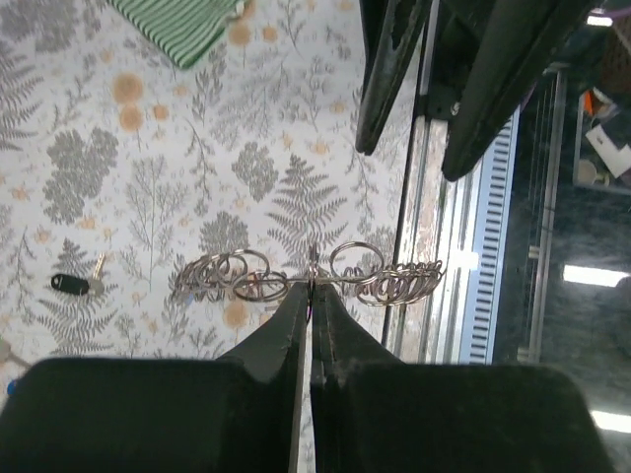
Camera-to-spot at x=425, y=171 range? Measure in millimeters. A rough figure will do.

480 mm

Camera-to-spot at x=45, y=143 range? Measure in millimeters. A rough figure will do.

481 mm

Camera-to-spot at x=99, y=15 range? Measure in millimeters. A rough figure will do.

496 mm

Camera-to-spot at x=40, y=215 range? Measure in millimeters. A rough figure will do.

473 mm

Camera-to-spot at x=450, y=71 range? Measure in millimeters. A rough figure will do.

481 mm

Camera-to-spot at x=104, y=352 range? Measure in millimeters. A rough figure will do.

458 mm

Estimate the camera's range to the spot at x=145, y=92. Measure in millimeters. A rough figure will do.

487 mm

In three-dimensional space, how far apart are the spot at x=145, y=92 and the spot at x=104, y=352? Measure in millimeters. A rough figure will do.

329 mm

